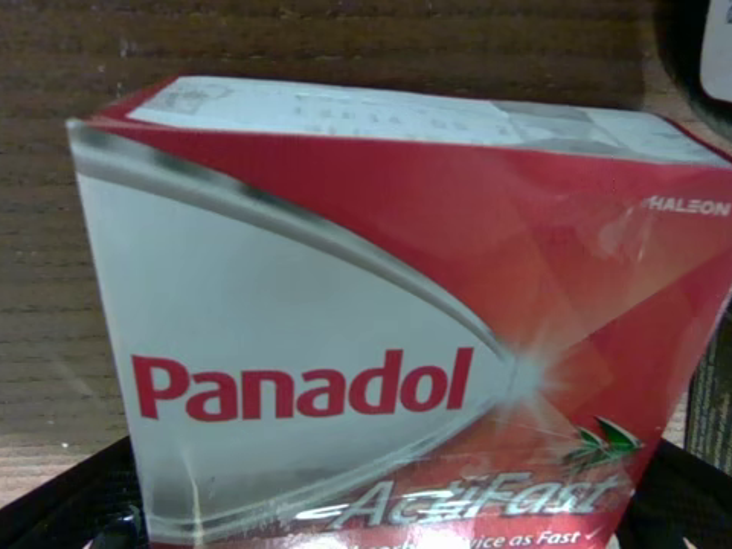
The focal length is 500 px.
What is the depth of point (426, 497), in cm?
6.7
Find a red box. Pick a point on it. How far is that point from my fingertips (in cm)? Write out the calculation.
Where the fingertips would meet: at (371, 449), depth ~ 9.5 cm
Red box: at (389, 336), depth ~ 5.5 cm
Ahead = object depth - fingertip depth = 5.5 - 9.5 = -4.0 cm
Right of the fingertips ~ 0.2 cm
Down from the fingertips ~ -2.7 cm
Total distance = sqrt(ahead**2 + right**2 + down**2) = sqrt((-4.0)**2 + 0.2**2 + (-2.7)**2) = 4.8 cm
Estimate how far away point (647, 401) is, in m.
0.066
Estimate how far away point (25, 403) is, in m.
0.088
